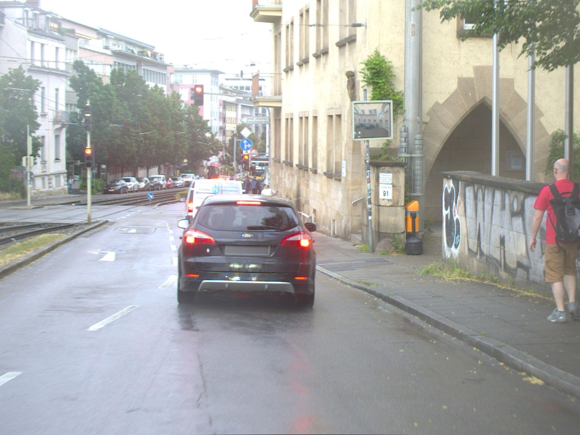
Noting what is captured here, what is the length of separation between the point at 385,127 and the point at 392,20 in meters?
3.24

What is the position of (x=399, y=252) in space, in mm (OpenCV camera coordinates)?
(2549, 801, 28861)

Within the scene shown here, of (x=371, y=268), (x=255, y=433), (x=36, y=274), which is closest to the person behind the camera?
(x=255, y=433)

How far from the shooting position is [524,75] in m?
31.1

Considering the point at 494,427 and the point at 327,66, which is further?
the point at 327,66

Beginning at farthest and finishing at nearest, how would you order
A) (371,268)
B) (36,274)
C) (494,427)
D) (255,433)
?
(371,268)
(36,274)
(494,427)
(255,433)

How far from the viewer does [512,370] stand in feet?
37.4

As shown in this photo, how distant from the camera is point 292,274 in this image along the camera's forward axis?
15.2m

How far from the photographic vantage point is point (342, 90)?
3753cm

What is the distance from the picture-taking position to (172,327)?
14541 mm

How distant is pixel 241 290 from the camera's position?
15.1 meters

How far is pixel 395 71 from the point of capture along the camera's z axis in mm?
30486

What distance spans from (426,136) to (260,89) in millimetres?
29749

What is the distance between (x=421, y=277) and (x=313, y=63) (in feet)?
77.3

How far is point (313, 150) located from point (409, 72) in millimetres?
15791

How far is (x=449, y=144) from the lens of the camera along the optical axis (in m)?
31.0

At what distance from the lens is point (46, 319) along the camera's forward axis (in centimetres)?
1519

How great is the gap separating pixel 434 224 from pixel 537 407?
20263 millimetres

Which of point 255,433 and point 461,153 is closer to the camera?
point 255,433

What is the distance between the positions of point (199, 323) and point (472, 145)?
20685 mm

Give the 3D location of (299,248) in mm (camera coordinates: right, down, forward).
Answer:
(122, 383, 15340)

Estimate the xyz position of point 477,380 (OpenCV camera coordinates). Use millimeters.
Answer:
(1707, 1467, 11275)

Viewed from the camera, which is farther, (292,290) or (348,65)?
(348,65)
